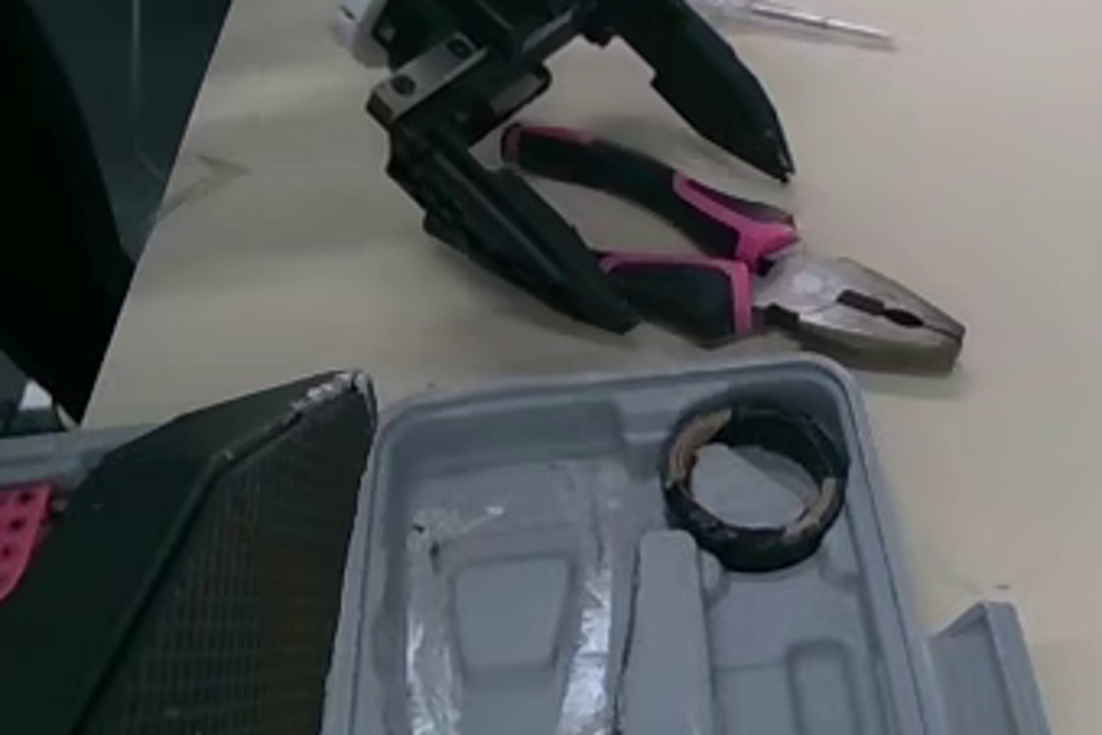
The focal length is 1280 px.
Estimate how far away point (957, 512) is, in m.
0.31
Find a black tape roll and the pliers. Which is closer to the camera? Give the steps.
Black tape roll: pixel (759, 427), depth ≈ 31.3 cm
Pliers: pixel (759, 281), depth ≈ 34.6 cm
Depths: 31.3 < 34.6
Closer to the camera: black tape roll
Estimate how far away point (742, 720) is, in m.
0.27
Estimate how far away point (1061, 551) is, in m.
0.30
